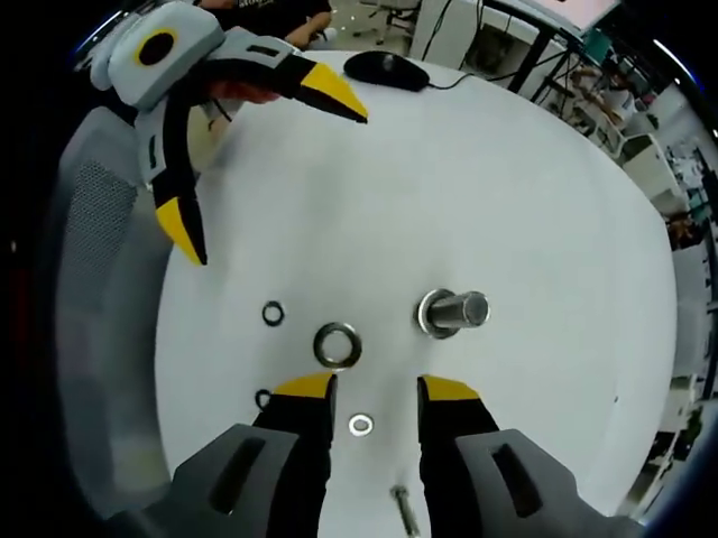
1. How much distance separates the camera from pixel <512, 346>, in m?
0.172 meters
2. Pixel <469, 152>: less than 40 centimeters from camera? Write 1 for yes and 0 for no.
1
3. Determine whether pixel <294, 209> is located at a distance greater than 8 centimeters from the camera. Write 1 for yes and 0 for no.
1
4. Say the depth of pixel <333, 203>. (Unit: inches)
7.4 inches
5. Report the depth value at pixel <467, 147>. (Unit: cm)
21.3 centimeters
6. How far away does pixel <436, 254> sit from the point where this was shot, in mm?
184 millimeters
